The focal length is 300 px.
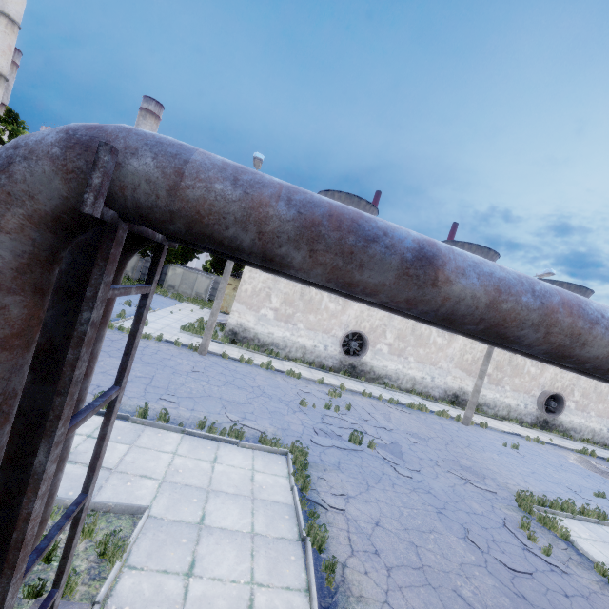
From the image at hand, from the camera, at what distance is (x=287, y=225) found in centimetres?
186

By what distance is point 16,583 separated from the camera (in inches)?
81.1

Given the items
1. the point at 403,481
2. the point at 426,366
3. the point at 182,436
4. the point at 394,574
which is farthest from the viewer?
the point at 426,366

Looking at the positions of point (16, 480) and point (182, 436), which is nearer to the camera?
point (16, 480)

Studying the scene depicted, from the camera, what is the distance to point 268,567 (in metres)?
5.31

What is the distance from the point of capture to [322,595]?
16.8 ft

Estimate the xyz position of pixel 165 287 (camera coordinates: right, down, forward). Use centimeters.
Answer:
(-1750, -209, 3822)

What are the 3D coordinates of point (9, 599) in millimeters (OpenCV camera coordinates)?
(-1960, 1953, 2020)

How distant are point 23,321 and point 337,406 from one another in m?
13.8

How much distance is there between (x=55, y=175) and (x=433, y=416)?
2126cm

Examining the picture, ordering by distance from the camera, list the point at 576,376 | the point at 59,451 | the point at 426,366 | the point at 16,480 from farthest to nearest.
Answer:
the point at 576,376 > the point at 426,366 > the point at 16,480 > the point at 59,451

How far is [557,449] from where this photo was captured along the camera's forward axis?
2072 cm

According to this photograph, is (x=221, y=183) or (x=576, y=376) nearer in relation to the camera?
(x=221, y=183)

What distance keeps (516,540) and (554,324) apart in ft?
32.5

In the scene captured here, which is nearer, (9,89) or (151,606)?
(151,606)

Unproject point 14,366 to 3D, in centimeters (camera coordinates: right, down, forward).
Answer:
(-180, 39, 189)

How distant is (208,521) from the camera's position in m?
5.86

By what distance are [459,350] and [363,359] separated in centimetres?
792

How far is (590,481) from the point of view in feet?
52.9

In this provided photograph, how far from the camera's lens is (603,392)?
87.1 ft

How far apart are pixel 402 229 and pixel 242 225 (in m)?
1.08

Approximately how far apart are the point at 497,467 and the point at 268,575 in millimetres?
12880

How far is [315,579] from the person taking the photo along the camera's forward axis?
5.38m
